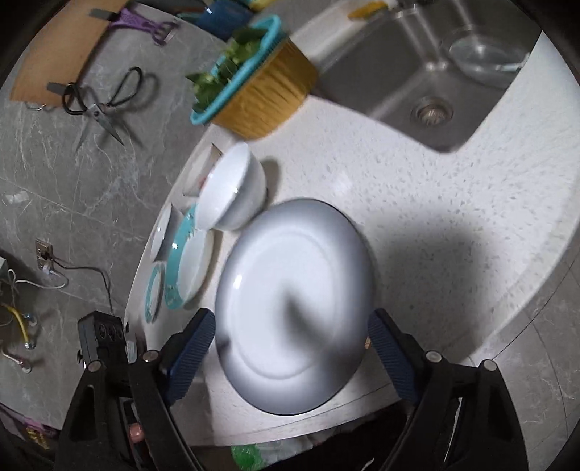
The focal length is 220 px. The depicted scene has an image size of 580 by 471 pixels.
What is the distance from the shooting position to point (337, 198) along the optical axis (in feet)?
0.696

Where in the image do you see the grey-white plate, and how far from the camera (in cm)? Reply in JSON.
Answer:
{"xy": [295, 308], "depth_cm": 20.6}

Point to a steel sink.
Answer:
(416, 73)

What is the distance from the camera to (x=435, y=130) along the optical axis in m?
0.358

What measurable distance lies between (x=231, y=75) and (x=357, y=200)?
268mm

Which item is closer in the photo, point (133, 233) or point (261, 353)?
point (261, 353)

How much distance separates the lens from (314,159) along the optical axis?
0.254 meters

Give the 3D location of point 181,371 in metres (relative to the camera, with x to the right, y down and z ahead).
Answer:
(-0.042, 0.046, 0.068)

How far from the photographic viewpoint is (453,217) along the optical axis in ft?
0.421

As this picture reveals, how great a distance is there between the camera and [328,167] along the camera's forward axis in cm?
23.3

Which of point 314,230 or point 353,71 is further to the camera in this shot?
point 353,71

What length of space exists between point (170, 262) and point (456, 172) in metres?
0.513

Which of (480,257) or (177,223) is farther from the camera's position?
(177,223)

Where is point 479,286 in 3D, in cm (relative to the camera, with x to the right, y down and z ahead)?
(12.0, 2.3, 10.3)

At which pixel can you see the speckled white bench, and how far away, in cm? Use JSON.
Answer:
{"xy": [416, 188], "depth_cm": 15.5}

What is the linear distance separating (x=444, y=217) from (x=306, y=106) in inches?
11.35

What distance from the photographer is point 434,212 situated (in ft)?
0.460

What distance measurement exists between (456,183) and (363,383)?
6.45 inches

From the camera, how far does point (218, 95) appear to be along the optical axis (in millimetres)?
268

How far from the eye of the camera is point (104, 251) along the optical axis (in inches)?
22.26
